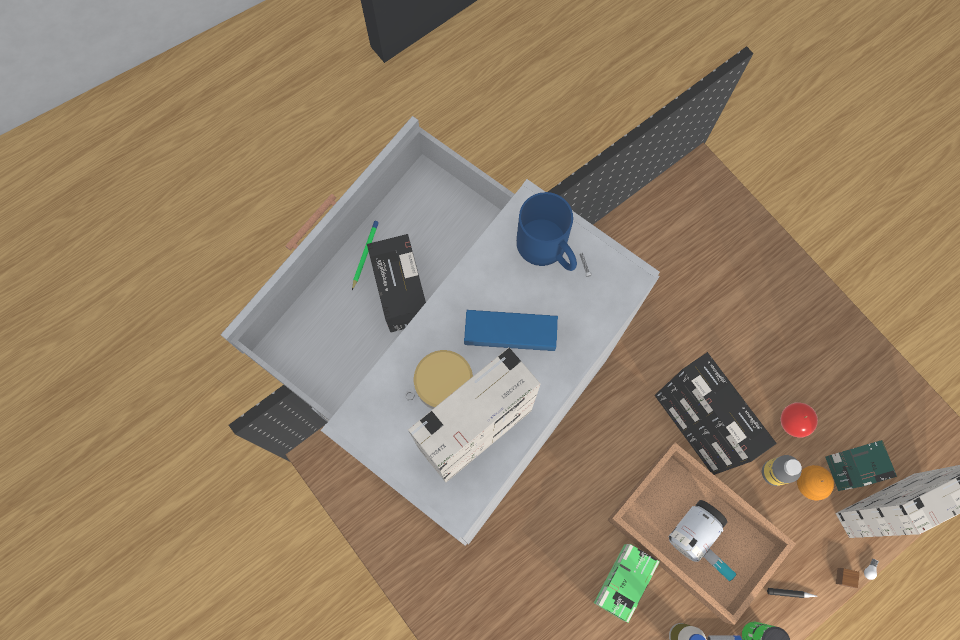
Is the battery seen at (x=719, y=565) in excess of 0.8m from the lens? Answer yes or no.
Yes
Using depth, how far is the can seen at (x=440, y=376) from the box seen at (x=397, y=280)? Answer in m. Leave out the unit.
0.19
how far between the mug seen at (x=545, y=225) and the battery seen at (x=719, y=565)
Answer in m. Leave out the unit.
0.84
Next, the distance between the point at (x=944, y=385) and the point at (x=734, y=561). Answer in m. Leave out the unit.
1.48
